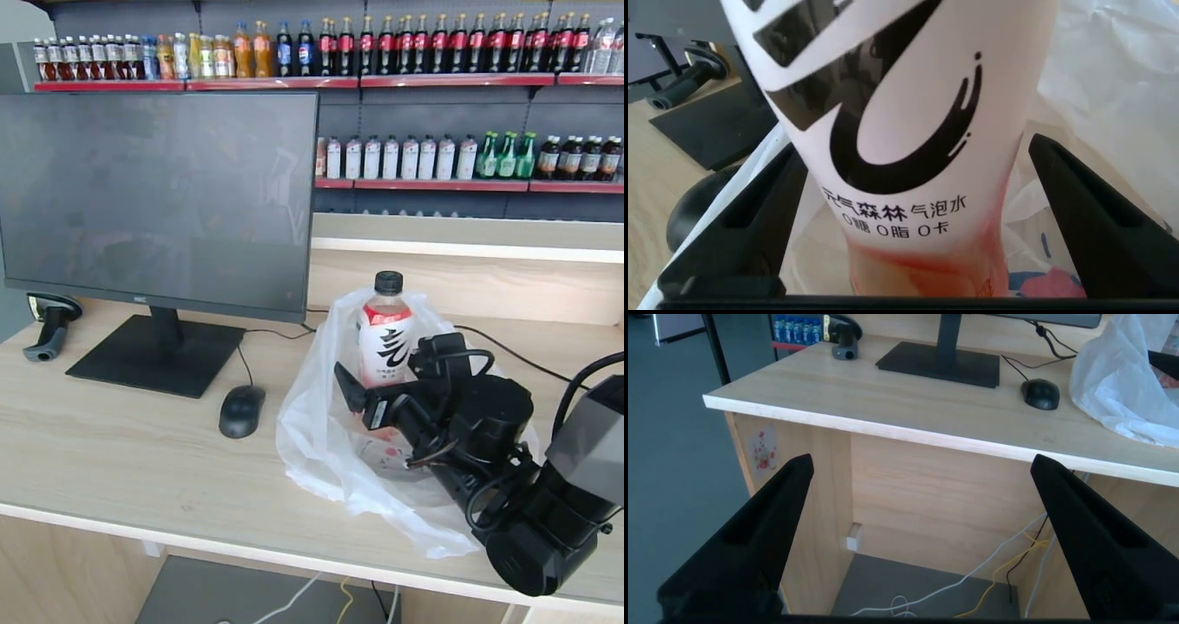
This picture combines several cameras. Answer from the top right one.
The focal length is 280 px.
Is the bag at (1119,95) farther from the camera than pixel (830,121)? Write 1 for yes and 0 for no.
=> 1
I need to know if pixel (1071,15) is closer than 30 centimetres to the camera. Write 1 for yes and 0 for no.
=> 1
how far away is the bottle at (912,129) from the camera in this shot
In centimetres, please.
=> 5.2 centimetres.
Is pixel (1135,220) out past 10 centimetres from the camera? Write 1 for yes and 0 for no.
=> 0
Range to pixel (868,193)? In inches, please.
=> 2.5 inches.
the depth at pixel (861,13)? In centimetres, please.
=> 4.0 centimetres.
